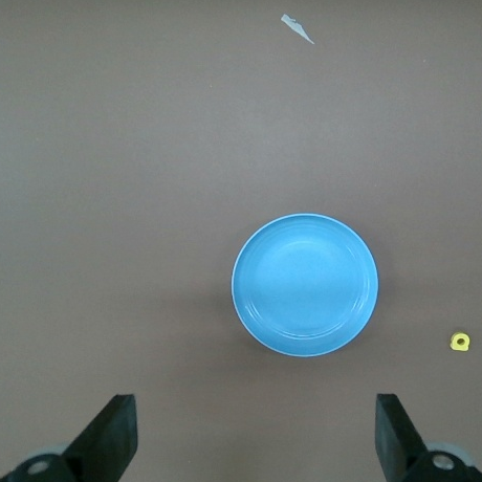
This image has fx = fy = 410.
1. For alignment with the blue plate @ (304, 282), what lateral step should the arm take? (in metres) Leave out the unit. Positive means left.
-0.039
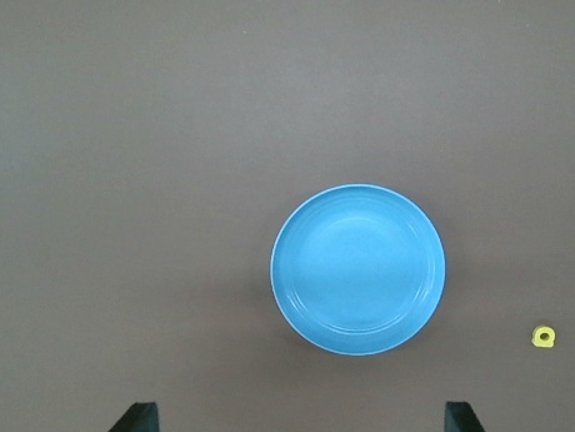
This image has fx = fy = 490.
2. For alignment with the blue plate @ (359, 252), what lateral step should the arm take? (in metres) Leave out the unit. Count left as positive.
-0.039
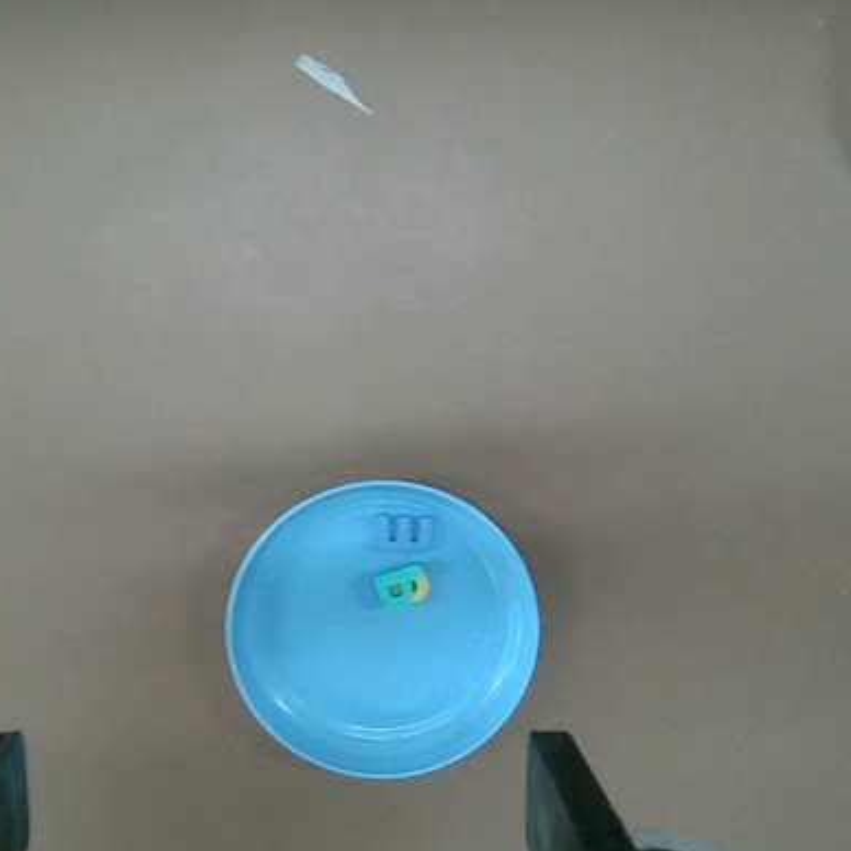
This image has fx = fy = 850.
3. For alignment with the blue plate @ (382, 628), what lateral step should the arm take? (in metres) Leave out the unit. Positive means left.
-0.042
